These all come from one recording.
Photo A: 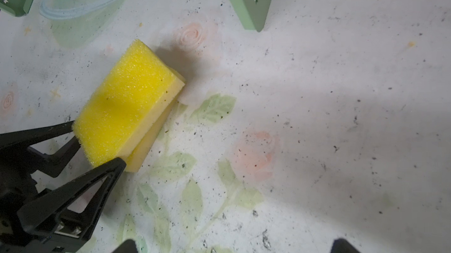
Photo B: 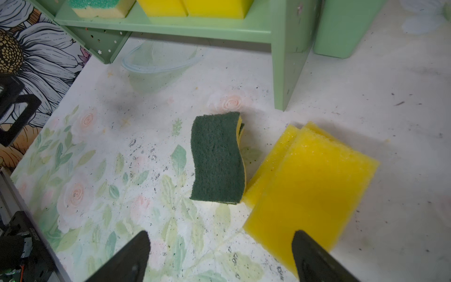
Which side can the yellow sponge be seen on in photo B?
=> right
